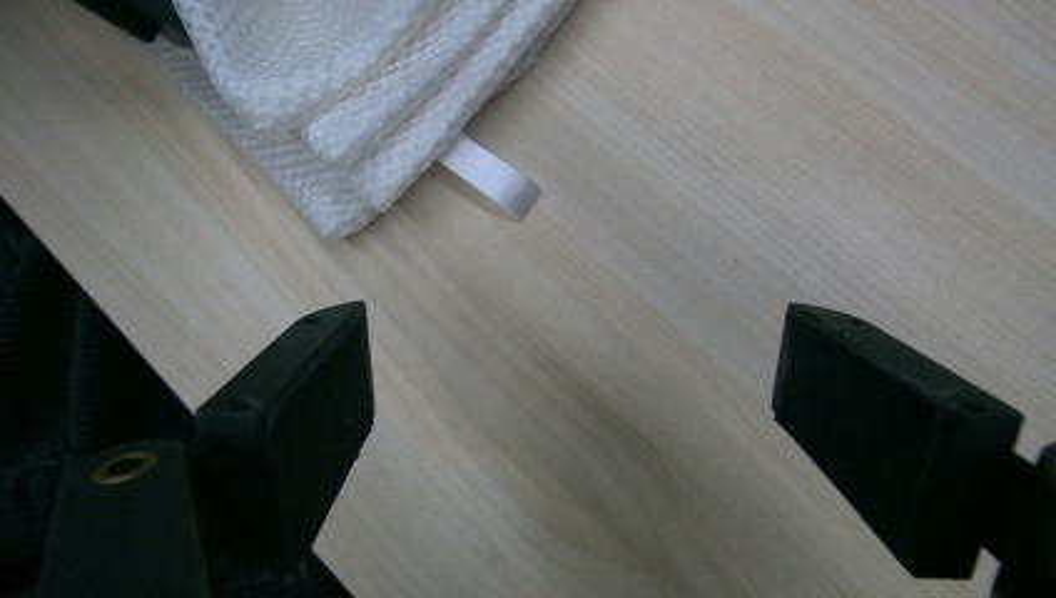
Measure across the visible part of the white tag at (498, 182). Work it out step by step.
True size: about 2.7 cm
Edge pixels: (452, 147), (532, 207)
Apparent size = sqrt((532 - 452)^2 + (207 - 147)^2) = 100 px
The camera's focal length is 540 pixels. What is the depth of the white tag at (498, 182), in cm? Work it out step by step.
Distance from the camera = focal length * true size / apparent size = 540 * 2.7 / 100 = 14.6 cm
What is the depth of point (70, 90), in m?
0.17
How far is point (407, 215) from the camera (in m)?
0.15
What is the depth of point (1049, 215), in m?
0.14
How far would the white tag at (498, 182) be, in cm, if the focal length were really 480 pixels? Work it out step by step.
Distance from the camera = focal length * true size / apparent size = 480 * 2.7 / 100 = 13.0 cm
